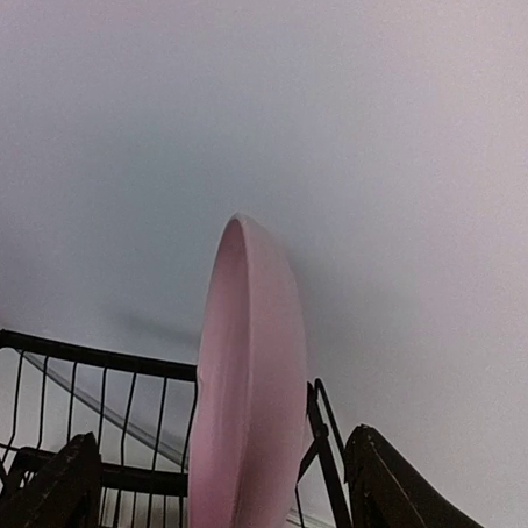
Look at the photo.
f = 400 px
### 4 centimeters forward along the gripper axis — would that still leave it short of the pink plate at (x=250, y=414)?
No.

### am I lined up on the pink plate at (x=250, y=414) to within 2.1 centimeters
Yes.

